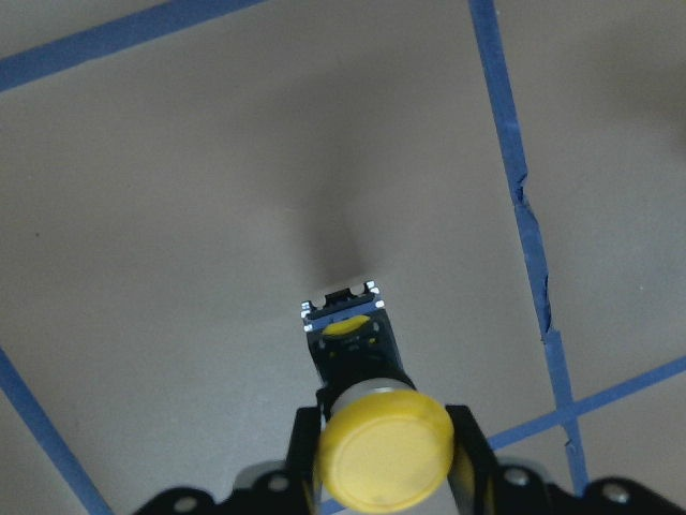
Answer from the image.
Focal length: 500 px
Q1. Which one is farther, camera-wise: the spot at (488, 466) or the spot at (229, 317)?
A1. the spot at (229, 317)

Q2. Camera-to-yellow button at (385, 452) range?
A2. about 14 centimeters

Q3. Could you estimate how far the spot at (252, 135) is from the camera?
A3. about 20 centimeters

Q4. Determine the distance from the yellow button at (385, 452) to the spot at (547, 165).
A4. about 15 centimeters

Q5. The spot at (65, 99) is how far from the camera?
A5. about 19 centimeters

